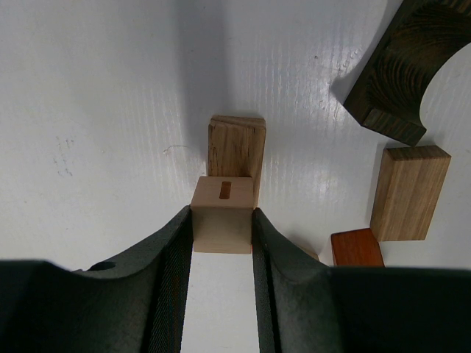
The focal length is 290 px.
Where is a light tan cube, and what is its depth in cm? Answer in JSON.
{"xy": [223, 213], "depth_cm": 13.5}
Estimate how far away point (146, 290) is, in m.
0.068
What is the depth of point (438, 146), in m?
0.158
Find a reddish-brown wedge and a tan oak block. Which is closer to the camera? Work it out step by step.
Reddish-brown wedge: pixel (357, 247), depth ~ 19.4 cm
Tan oak block: pixel (235, 143), depth ~ 15.0 cm
Compare the depths: 15.0 < 19.4
Answer: tan oak block
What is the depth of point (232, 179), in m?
0.155
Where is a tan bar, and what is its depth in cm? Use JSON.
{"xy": [411, 193], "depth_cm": 16.1}
